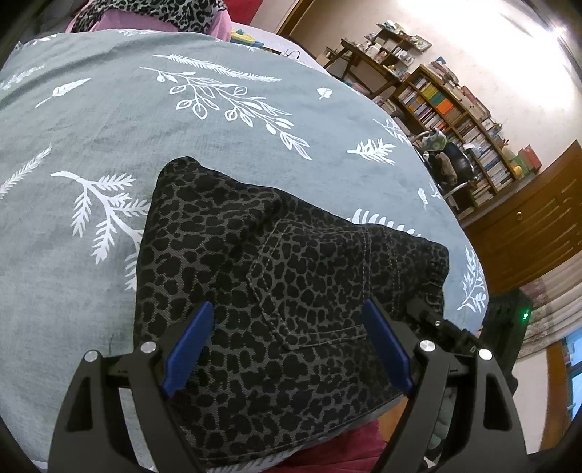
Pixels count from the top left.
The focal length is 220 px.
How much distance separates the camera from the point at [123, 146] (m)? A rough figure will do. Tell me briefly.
The camera is 0.2 m from the point at [123, 146].

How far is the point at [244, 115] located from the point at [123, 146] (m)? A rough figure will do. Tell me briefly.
I get 0.2 m.

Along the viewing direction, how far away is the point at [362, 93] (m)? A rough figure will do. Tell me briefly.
It's 2.4 m away.

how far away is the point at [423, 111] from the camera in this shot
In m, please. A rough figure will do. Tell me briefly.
About 1.8 m.

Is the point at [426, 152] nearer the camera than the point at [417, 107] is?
Yes

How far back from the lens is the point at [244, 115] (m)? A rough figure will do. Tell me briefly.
Depth: 0.3 m.

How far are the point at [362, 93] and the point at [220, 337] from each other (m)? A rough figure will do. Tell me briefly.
Best guess: 3.2 m.

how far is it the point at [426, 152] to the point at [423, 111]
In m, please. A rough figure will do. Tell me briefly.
0.9 m or so.

